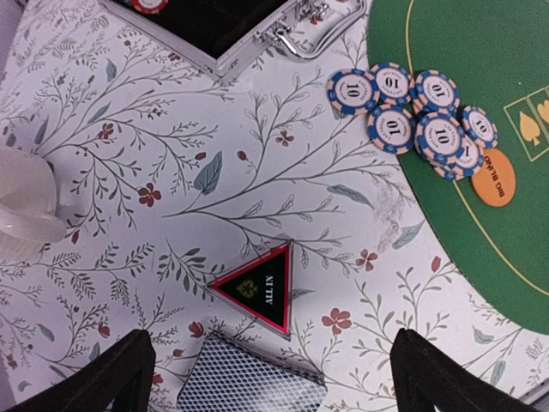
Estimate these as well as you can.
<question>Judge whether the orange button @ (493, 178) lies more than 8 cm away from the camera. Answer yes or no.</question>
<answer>Yes</answer>
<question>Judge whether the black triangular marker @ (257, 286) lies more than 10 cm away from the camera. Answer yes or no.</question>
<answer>Yes</answer>
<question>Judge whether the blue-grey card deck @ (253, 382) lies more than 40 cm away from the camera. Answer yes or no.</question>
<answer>No</answer>
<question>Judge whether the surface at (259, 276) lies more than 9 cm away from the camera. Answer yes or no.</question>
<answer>Yes</answer>
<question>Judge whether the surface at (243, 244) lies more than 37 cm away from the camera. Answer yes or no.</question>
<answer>No</answer>
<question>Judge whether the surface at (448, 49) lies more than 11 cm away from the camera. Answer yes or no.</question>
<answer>Yes</answer>
